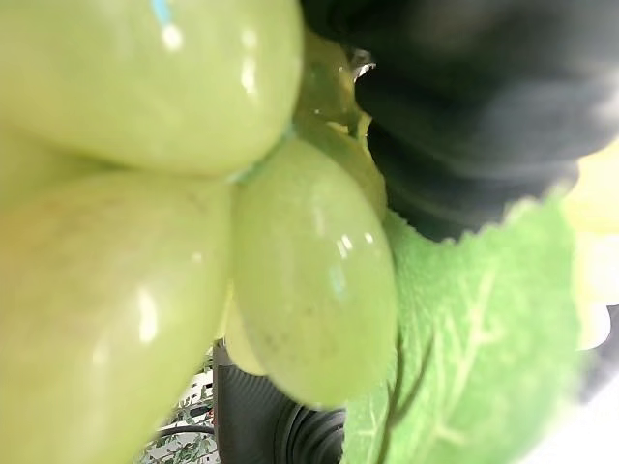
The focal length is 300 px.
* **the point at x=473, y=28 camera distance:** 4.5 cm
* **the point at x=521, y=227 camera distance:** 6.7 cm
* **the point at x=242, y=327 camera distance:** 7.0 cm
